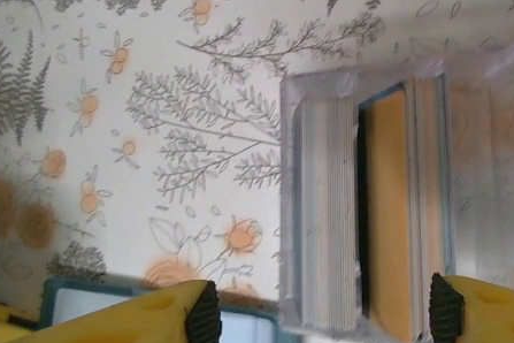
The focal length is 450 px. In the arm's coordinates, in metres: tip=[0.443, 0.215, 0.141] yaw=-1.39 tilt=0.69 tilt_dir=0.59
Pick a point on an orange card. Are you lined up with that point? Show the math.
Orange card: pixel (391, 207)
Going straight down, the gripper lands at: (382, 263)
Gap right in the picture ≈ 0.004 m
Gap up in the picture ≈ 0.019 m
Picture right, in the arm's axes = (cos(yaw), sin(yaw)) = (cos(-1.39), sin(-1.39)) = (0.180, -0.984)
Picture up, in the arm's axes = (-sin(yaw), cos(yaw)) = (0.984, 0.180)
Move = gap right · picture right + gap up · picture up = 0.004 · (0.180, -0.984) + 0.019 · (0.984, 0.180) = (0.019, -0.001) m
Target = tip + move = (0.443, 0.215) + (0.019, -0.001) = (0.462, 0.214) m
Distance to move = √(0.019² + (-0.001)²) = 0.019 m
Lined up (within 0.02 m)? 0.019 < 0.02, so yes
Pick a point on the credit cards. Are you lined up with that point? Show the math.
Credit cards: pixel (335, 197)
Going straight down, the gripper lands at: (382, 263)
Gap right in the picture ≈ -0.016 m
Gap up in the picture ≈ 0.022 m
Picture right, in the arm's axes = (cos(yaw), sin(yaw)) = (cos(-1.39), sin(-1.39)) = (0.180, -0.984)
Picture up, in the arm's axes = (-sin(yaw), cos(yaw)) = (0.984, 0.180)
Move = gap right · picture right + gap up · picture up = -0.016 · (0.180, -0.984) + 0.022 · (0.984, 0.180) = (0.019, 0.020) m
Target = tip + move = (0.443, 0.215) + (0.019, 0.020) = (0.462, 0.235) m
Distance to move = √(0.019² + 0.020²) = 0.028 m
Lined up (within 0.02 m)? 0.028 ≥ 0.02, so no
